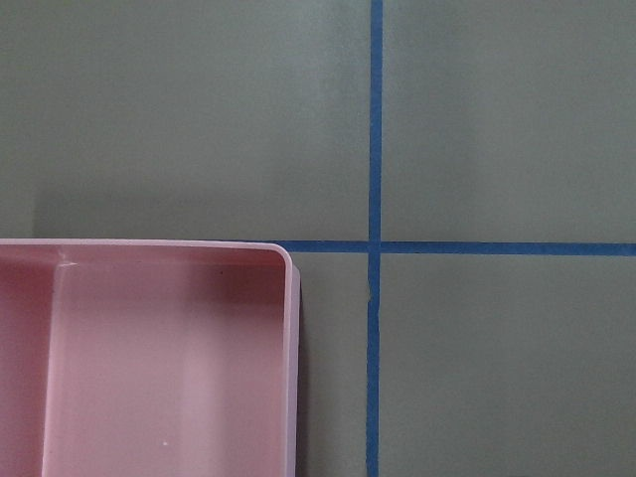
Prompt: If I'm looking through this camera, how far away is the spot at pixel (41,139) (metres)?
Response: approx. 0.433 metres

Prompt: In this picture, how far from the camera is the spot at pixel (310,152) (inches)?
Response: approx. 16.1 inches

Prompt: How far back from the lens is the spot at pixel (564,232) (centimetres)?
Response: approx. 38.4 centimetres

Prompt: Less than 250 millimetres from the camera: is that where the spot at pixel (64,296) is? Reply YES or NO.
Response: NO

